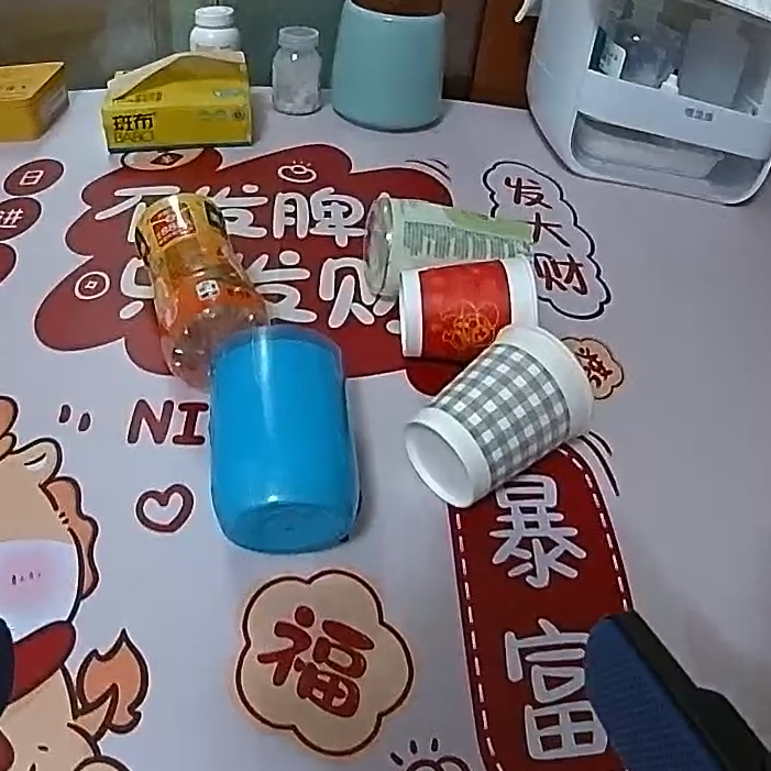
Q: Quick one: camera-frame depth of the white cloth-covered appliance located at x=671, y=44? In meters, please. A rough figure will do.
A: around 0.47 meters
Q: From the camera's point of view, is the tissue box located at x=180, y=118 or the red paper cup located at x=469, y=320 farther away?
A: the tissue box
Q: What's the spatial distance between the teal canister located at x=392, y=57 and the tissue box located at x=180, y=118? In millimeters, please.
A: around 201 millimeters
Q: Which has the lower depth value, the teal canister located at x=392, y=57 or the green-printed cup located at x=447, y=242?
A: the green-printed cup
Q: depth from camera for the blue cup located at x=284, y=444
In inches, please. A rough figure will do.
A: around 12 inches
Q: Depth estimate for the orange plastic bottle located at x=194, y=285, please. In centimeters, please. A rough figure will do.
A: around 36 centimeters
